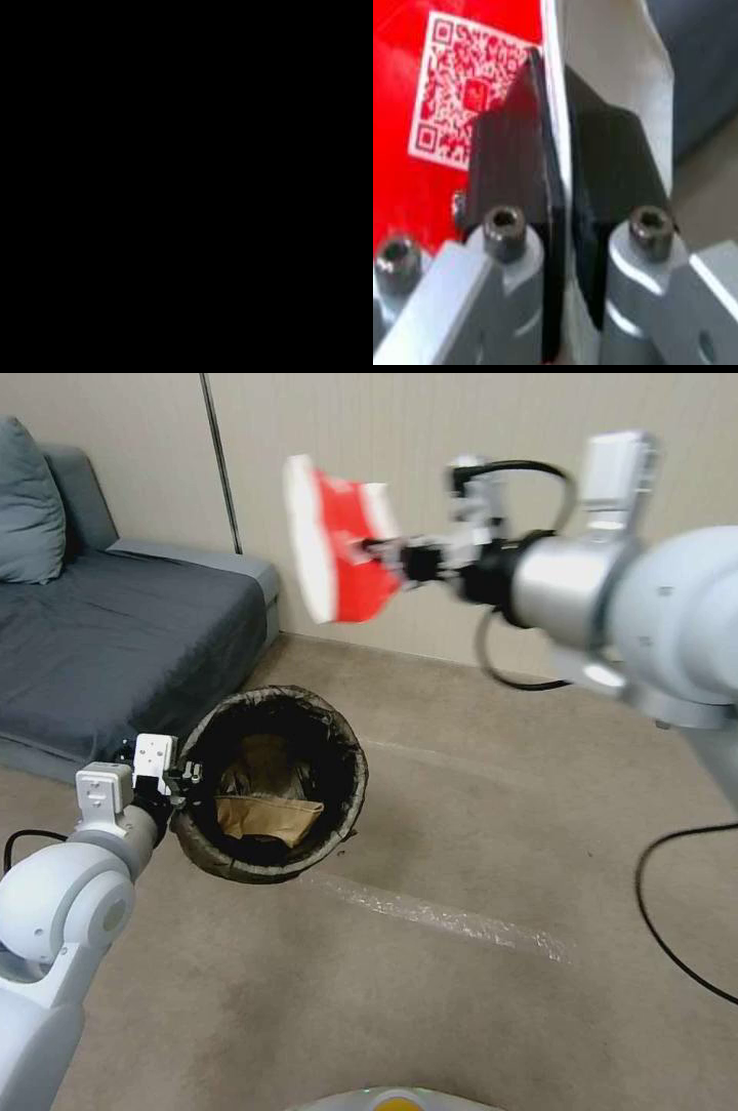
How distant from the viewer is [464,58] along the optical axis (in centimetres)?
14.6

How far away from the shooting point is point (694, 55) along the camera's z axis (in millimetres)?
812

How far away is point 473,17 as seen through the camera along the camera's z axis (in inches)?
5.85

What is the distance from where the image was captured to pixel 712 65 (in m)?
0.841

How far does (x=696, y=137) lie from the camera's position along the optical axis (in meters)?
0.903

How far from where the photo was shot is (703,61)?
829 mm

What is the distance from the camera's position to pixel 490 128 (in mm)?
119

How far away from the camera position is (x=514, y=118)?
0.122 m
